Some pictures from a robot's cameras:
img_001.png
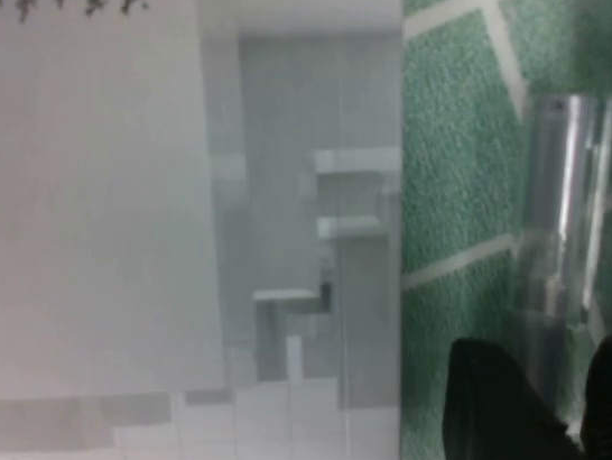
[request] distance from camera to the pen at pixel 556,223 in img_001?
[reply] 106 mm
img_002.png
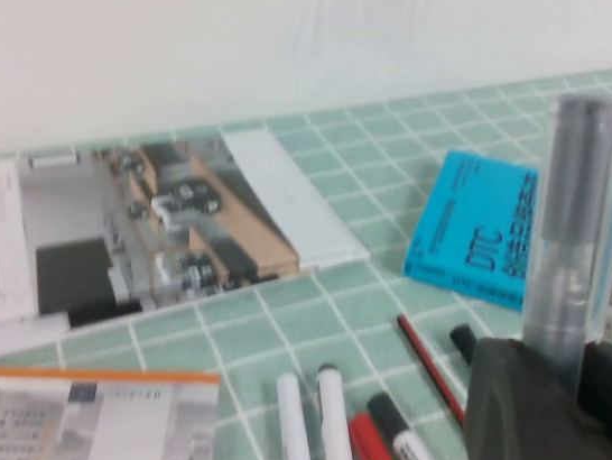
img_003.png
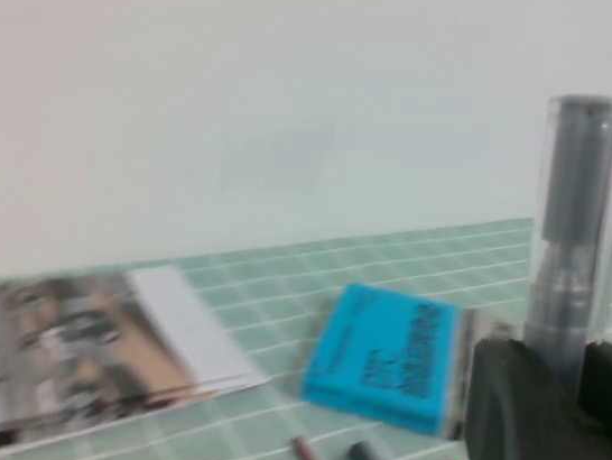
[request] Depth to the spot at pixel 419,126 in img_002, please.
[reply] 733 mm
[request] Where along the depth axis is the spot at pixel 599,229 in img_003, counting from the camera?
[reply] 101 mm
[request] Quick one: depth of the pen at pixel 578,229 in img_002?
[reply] 95 mm
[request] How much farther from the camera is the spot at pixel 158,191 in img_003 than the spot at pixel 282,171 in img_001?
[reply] 585 mm
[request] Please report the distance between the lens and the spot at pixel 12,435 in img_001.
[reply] 101 mm
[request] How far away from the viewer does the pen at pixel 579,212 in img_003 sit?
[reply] 100 mm
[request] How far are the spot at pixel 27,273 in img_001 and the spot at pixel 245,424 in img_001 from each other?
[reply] 38 mm
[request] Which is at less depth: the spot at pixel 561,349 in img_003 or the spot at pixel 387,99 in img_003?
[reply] The spot at pixel 561,349 in img_003
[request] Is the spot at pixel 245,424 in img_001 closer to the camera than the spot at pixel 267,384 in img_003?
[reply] Yes
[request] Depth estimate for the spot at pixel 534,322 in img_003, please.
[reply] 107 mm
